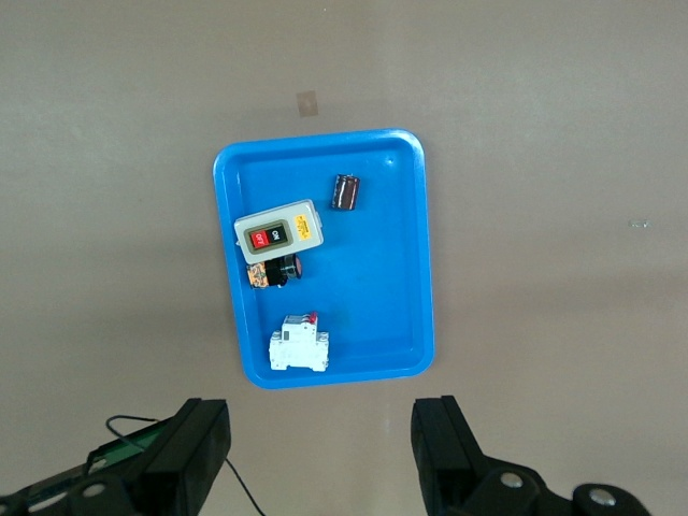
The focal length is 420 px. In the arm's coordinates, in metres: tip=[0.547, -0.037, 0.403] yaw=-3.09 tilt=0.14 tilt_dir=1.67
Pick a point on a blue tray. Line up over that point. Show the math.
Blue tray: at (387, 280)
Spot straight below the gripper: (337, 239)
Error right in the image ≈ 0.067 m
Error up in the image ≈ -0.059 m
Image right, in the arm's axes = (cos(yaw), sin(yaw)) = (cos(-3.09), sin(-3.09)) = (-0.999, -0.052)
Image up, in the arm's axes = (-sin(yaw), cos(yaw)) = (0.052, -0.999)
Move = error right · image right + error up · image up = 0.067 · (-0.999, -0.052) + (-0.059) · (0.052, -0.999) = (-0.070, 0.055) m
Target = tip + move = (0.547, -0.037) + (-0.070, 0.055) = (0.477, 0.018) m
Length of the move = √((-0.070)² + 0.055²) = 0.089 m
Lined up already (within 0.02 m)? 0.089 ≥ 0.02, so no
